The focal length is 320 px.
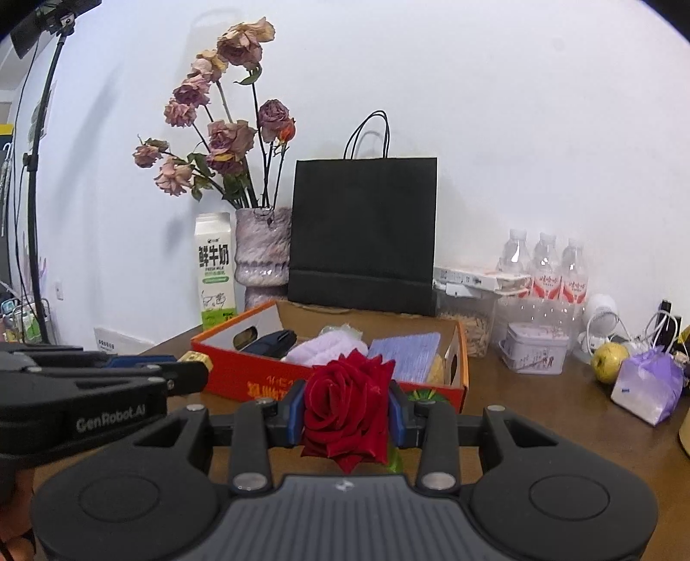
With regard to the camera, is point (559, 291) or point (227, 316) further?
point (227, 316)

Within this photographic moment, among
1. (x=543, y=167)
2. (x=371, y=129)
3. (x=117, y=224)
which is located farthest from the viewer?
(x=117, y=224)

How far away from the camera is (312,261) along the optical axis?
0.552m

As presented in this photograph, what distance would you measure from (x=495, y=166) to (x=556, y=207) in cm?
14.3

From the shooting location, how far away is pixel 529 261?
1.729 feet

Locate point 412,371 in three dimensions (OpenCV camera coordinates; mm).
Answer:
(72, 65, 339)

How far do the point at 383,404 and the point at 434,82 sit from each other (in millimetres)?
641

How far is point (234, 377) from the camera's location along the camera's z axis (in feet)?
1.177

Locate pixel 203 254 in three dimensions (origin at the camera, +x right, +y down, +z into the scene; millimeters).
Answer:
(-266, -107, 552)

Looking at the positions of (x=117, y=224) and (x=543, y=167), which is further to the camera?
(x=117, y=224)

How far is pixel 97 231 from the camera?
879mm

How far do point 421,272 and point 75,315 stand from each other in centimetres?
143.8

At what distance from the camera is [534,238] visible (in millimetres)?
526

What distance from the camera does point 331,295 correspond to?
1.818 feet

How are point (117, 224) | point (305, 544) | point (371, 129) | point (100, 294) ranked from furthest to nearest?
1. point (100, 294)
2. point (117, 224)
3. point (371, 129)
4. point (305, 544)

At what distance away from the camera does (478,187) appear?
53.7 cm

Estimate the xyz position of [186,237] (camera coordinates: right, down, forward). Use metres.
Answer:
(-0.425, -0.198, 0.761)

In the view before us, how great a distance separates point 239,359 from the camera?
0.348m

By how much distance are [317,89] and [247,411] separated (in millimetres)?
700

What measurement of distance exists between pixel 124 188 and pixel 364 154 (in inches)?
30.78

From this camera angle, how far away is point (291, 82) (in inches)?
22.78

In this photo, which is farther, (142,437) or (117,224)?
(117,224)

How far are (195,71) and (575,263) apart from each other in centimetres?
76.8
